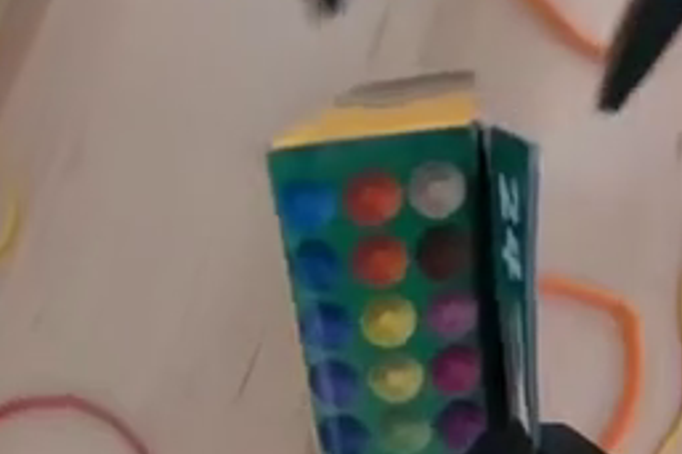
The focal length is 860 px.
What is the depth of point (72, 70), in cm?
25.3
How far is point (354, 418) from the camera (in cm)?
11.8
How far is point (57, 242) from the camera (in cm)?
24.1
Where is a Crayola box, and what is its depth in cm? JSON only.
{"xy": [404, 181], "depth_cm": 11.0}
